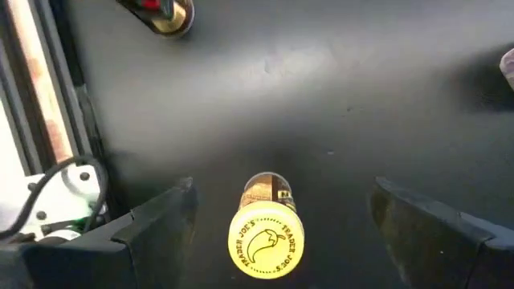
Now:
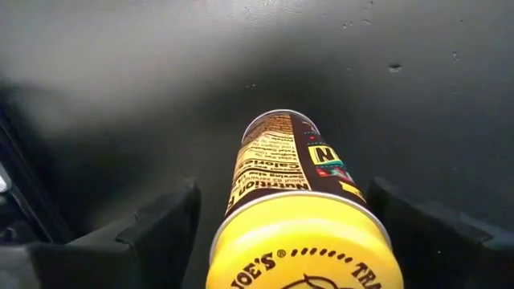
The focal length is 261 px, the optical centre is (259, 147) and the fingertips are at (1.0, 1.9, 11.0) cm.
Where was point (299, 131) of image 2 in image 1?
[275, 184]
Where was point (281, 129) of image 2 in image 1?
[265, 183]
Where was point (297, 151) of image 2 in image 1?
[272, 192]
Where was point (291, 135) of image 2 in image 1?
[270, 185]
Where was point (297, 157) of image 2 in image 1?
[271, 195]
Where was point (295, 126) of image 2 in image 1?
[272, 182]
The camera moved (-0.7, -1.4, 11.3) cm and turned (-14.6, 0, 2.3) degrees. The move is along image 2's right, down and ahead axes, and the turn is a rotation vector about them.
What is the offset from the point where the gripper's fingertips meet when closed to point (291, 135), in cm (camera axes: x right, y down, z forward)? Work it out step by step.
Same point in image 1: (270, 185)
Lens distortion: small, but the point shifts too little to triangulate reliably
Depth by eye ≈ 11.5 cm
Right of the camera = (x - centre x) · depth / focal length = (291 - 259) · 11.5 / 261 = 1.4 cm
Down from the camera = (y - centre y) · depth / focal length = (135 - 147) · 11.5 / 261 = -0.5 cm
Offset = (right, down, depth) - fingertips = (1.4, -0.5, 11.5) - (1.0, 1.9, 11.0) = (0.4, -2.4, 0.5) cm
If I closed now, would that point be between the fingertips? no
